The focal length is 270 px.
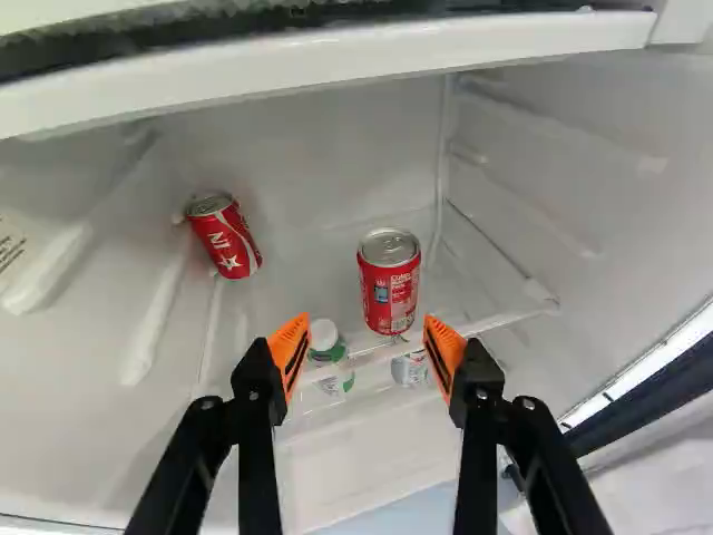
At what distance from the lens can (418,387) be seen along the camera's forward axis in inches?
16.36

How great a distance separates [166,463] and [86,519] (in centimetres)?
12.2

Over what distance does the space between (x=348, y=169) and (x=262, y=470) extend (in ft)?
1.300

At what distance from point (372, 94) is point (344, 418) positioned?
0.458 meters

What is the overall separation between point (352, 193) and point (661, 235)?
36.1cm

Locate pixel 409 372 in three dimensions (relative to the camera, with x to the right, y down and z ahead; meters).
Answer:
(0.059, 0.134, 0.384)

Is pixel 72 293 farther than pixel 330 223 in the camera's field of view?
No

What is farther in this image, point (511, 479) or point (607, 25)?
point (511, 479)

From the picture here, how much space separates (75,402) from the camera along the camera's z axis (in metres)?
0.143

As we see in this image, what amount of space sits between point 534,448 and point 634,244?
207 millimetres

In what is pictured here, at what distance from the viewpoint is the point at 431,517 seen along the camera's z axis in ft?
1.563

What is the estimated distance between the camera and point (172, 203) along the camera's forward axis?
294 mm

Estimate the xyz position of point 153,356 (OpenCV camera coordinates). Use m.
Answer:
(-0.169, 0.059, 0.205)

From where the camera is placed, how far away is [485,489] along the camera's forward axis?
0.085 metres

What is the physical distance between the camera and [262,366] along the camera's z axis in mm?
126

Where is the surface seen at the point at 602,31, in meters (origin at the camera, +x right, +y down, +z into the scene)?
(0.116, -0.124, 0.125)

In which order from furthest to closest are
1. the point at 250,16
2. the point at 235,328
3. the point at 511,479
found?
the point at 511,479 > the point at 235,328 > the point at 250,16

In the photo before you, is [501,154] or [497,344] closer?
[501,154]

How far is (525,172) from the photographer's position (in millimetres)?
294

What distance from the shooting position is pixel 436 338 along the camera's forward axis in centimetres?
16.7

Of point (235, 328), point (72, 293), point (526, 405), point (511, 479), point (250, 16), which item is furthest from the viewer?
point (511, 479)

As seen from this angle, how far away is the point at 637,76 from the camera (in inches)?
6.90

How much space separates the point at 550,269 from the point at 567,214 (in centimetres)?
6.5
